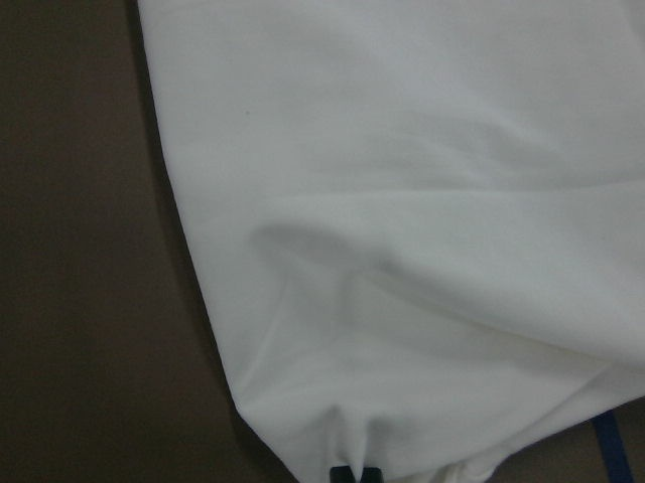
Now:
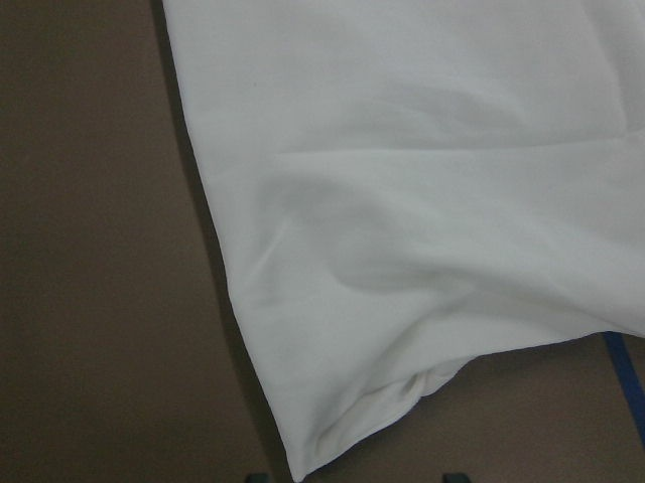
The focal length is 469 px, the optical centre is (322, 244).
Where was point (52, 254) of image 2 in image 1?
out of view
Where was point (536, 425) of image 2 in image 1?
out of view
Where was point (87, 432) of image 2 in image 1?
out of view
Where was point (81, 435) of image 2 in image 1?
out of view
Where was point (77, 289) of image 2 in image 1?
out of view
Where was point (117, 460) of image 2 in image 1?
out of view
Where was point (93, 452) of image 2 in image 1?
out of view
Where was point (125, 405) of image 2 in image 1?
out of view
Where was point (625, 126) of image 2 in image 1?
out of view
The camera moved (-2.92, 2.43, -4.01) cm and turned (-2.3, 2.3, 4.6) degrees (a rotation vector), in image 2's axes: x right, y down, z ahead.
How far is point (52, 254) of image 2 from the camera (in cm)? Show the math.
In image 1: out of view, so can't triangulate
Depth ≈ 21.1 cm
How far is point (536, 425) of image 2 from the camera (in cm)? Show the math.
In image 1: out of view, so can't triangulate
Depth ≈ 21.3 cm
